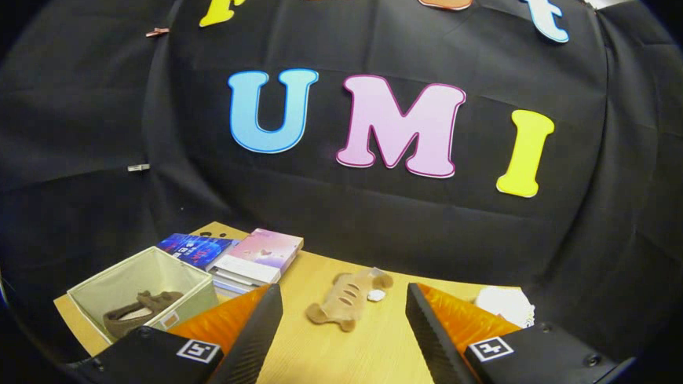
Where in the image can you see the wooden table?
(327,381)

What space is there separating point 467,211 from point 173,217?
1240 mm

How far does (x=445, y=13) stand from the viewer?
53.7 centimetres

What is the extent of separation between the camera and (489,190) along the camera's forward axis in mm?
677

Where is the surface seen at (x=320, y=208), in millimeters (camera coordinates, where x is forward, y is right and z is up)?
(852, -69, -63)

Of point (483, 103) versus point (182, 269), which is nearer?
point (182, 269)

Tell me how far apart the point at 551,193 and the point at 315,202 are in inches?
30.85

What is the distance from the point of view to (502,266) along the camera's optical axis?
72.9 cm

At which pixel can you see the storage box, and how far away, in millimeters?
[142, 287], 407 millimeters

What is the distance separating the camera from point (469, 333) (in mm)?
83

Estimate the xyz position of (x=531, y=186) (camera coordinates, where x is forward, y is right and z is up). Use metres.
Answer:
(0.634, 0.578, 0.016)

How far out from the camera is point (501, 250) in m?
0.717

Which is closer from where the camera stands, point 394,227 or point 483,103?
point 483,103

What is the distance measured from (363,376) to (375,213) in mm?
547

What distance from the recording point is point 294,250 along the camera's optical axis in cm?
68.3

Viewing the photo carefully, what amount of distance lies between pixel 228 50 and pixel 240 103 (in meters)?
0.271

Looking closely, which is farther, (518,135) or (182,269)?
(518,135)

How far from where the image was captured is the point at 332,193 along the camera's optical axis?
82.5 centimetres

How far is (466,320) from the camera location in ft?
0.308
